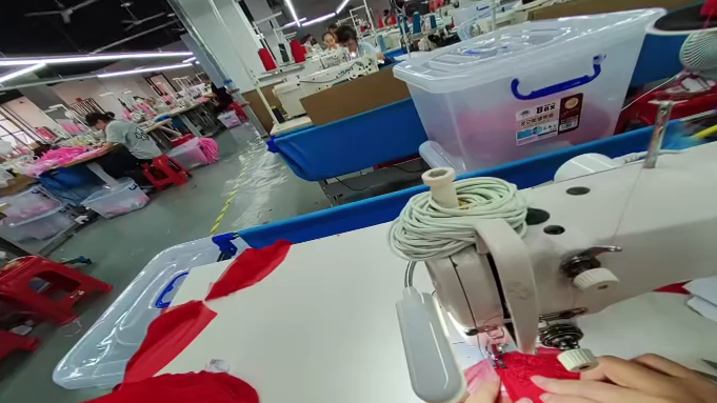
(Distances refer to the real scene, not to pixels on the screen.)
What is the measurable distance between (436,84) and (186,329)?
2.422 ft

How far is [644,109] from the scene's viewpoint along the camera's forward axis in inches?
67.40

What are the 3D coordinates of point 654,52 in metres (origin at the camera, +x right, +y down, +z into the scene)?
(1.689, -1.109, 2.112)

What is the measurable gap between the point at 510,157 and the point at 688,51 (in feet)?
3.689

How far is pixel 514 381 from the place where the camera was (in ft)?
0.872

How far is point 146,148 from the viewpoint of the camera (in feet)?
15.954

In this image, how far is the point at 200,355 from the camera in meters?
0.402

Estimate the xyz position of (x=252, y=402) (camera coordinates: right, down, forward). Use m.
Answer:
(-0.107, 0.270, 0.300)

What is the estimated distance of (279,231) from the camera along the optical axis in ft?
2.384

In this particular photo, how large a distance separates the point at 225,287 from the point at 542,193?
51.1 centimetres

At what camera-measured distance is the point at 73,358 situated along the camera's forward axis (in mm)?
652

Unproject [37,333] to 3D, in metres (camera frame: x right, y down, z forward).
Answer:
(-2.238, 1.219, 2.182)

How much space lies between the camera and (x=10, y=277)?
7.367 ft

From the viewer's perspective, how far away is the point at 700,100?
1495 millimetres

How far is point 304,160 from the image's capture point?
1.653 m
